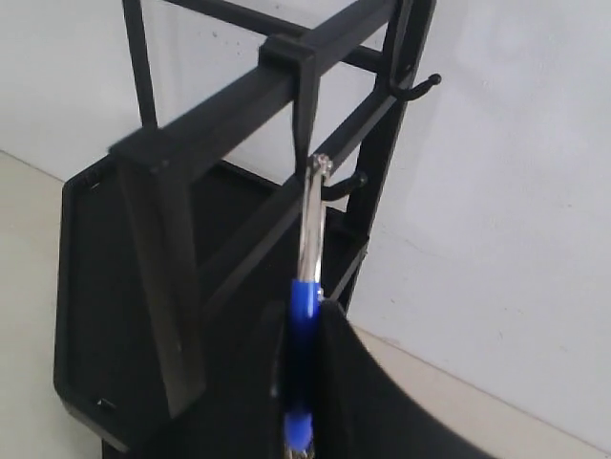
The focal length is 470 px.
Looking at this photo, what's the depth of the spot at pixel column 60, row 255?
The spot at pixel column 60, row 255 has a depth from the camera of 33.7 cm.
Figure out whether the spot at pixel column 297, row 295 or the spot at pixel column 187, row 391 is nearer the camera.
For the spot at pixel column 187, row 391 versus the spot at pixel column 297, row 295, closer to the camera is the spot at pixel column 297, row 295.
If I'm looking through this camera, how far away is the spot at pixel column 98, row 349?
The spot at pixel column 98, row 349 has a depth from the camera of 28.7 cm.
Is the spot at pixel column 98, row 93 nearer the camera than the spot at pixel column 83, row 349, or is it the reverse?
Between the spot at pixel column 98, row 93 and the spot at pixel column 83, row 349, the one that comes first in depth is the spot at pixel column 83, row 349.
